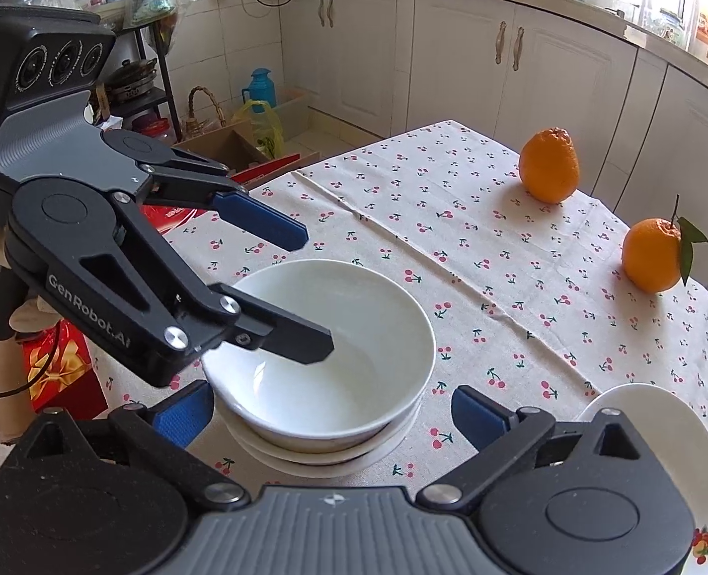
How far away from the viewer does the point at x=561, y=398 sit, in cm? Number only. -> 24.5
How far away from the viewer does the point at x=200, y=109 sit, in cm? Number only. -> 148.3
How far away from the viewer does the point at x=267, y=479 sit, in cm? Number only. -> 20.4
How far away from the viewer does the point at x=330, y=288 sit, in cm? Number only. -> 18.4
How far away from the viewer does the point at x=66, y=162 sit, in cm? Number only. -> 11.1
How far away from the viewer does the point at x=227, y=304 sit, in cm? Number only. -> 11.8
